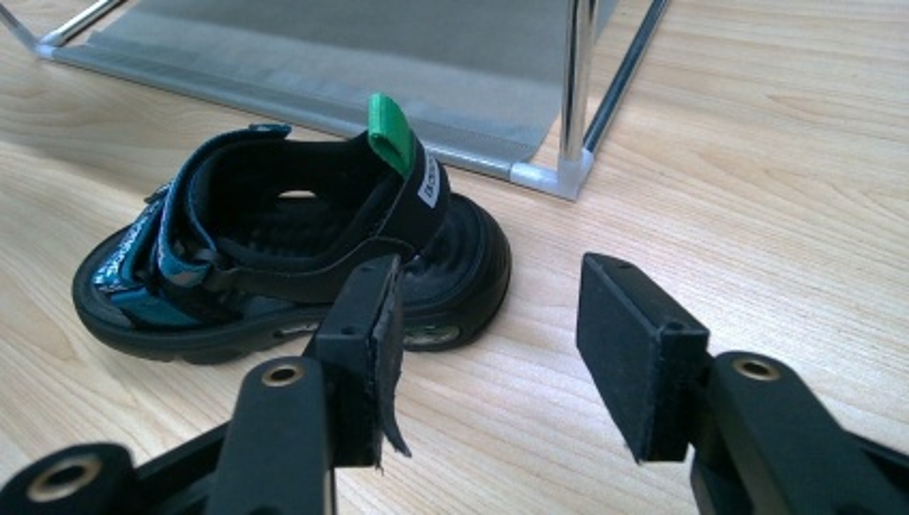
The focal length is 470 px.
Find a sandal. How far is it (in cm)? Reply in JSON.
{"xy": [209, 284], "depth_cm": 15.9}
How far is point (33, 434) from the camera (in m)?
0.21
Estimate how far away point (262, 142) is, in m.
0.17
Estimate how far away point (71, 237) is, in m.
0.28
